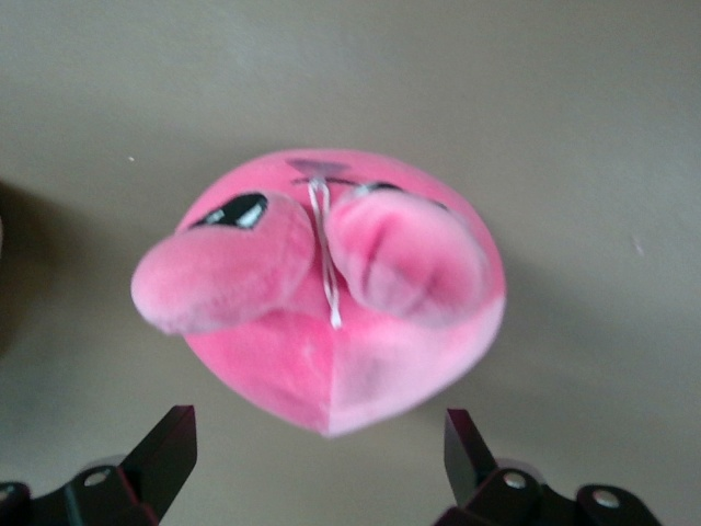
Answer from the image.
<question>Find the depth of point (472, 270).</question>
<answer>121 mm.</answer>
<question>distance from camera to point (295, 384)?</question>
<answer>178 mm.</answer>
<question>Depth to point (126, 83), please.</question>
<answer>288 mm.</answer>
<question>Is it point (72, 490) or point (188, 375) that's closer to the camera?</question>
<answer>Point (72, 490).</answer>
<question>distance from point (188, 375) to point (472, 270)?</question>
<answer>283 mm.</answer>
